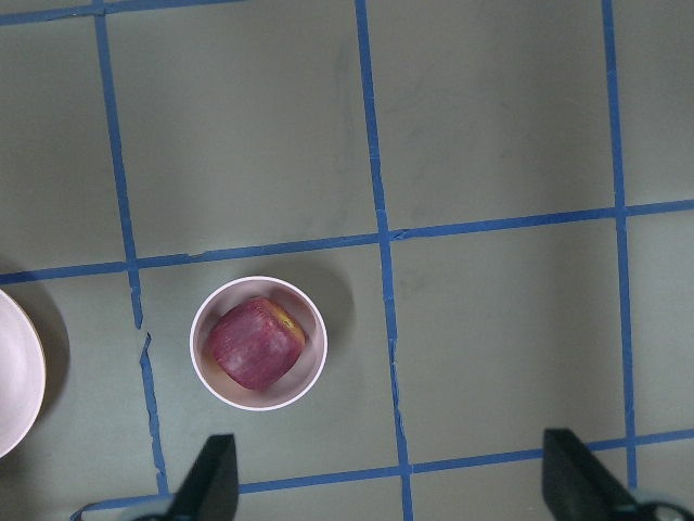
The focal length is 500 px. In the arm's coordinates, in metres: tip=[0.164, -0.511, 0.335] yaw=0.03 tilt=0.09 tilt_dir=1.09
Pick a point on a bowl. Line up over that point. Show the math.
Bowl: pixel (295, 384)
Where the gripper would land: (349, 312)
Offset right in the picture ≈ -0.053 m
Offset up in the picture ≈ -0.065 m
Picture right, in the arm's axes = (cos(yaw), sin(yaw)) = (cos(0.03), sin(0.03)) = (1.000, 0.030)
Picture up, in the arm's axes = (-sin(yaw), cos(yaw)) = (-0.030, 1.000)
Move = offset right * picture right + offset up * picture up = -0.053 * (1.000, 0.030) + (-0.065) * (-0.030, 1.000) = (-0.051, -0.067) m
New position = tip + move = (0.164, -0.511) + (-0.051, -0.067) = (0.113, -0.578) m
Distance to move = sqrt((-0.051)^2 + (-0.067)^2) = 0.084 m
Lined up before the move (within 0.02 m)? 0.084 >= 0.02, so no
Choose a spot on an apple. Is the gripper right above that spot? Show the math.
Apple: pixel (256, 341)
Where the gripper would land: (349, 312)
Offset right in the picture ≈ -0.087 m
Offset up in the picture ≈ -0.020 m
Picture right, in the arm's axes = (cos(yaw), sin(yaw)) = (cos(0.03), sin(0.03)) = (1.000, 0.030)
Picture up, in the arm's axes = (-sin(yaw), cos(yaw)) = (-0.030, 1.000)
Move = offset right * picture right + offset up * picture up = -0.087 * (1.000, 0.030) + (-0.020) * (-0.030, 1.000) = (-0.086, -0.023) m
New position = tip + move = (0.164, -0.511) + (-0.086, -0.023) = (0.078, -0.534) m
Distance to move = sqrt((-0.086)^2 + (-0.023)^2) = 0.089 m
Lined up (within 0.02 m)? 0.089 >= 0.02, so no
